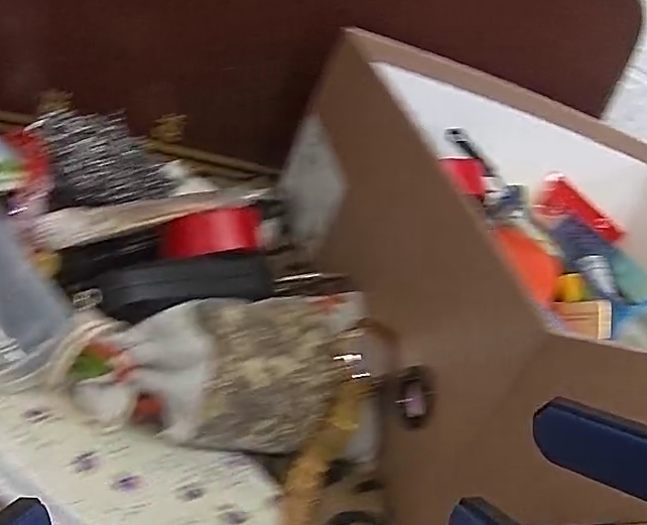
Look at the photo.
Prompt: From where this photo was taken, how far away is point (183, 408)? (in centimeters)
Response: 27.4

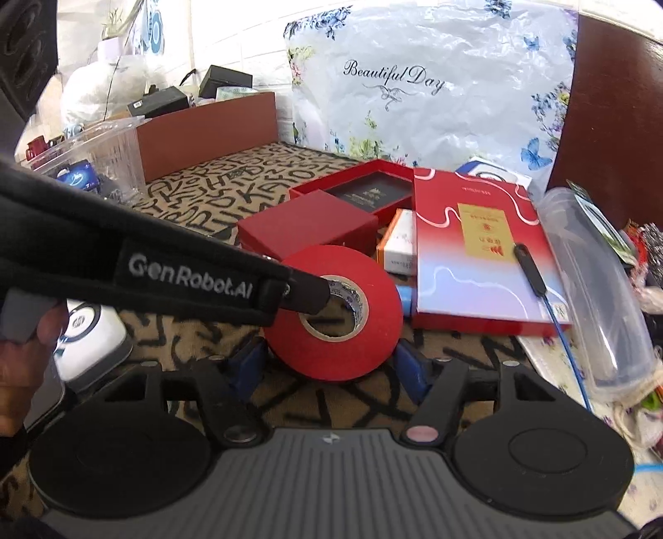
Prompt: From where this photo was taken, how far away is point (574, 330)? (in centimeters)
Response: 13.7

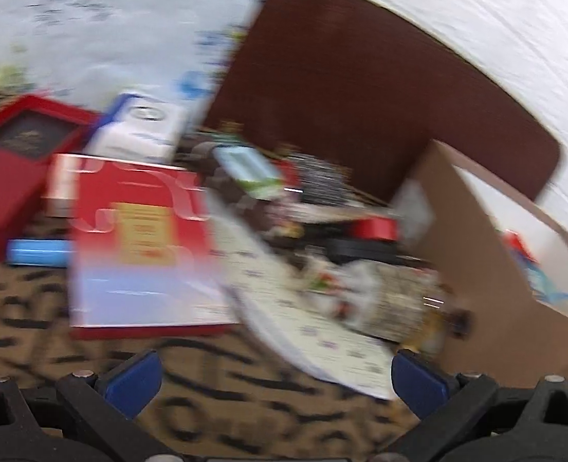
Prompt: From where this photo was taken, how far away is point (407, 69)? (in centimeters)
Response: 41.0

